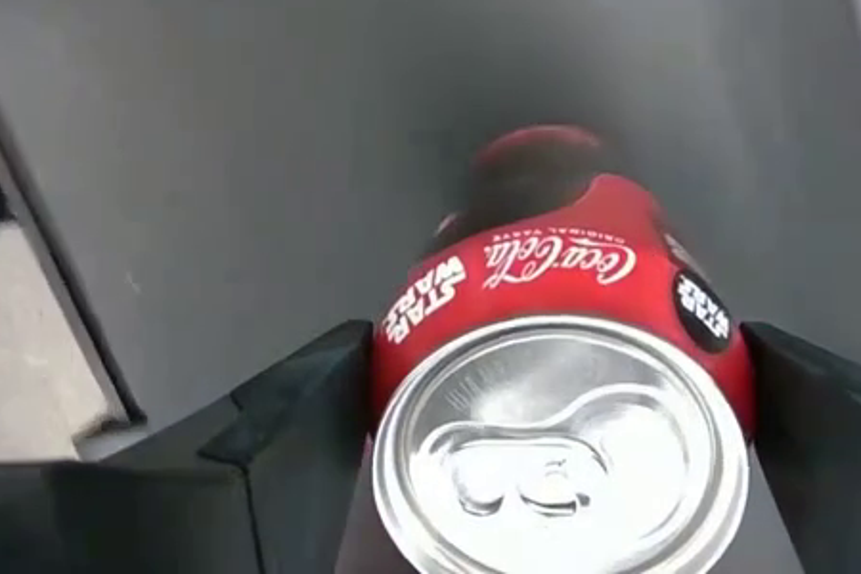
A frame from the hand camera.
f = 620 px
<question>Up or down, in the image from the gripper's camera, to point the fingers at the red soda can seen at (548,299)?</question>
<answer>up</answer>
